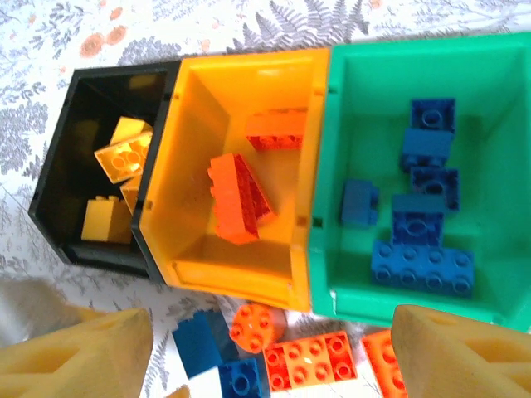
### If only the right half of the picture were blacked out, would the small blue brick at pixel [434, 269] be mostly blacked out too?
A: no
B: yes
B

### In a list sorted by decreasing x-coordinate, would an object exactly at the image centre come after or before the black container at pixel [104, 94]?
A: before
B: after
A

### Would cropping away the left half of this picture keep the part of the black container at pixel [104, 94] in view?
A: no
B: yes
A

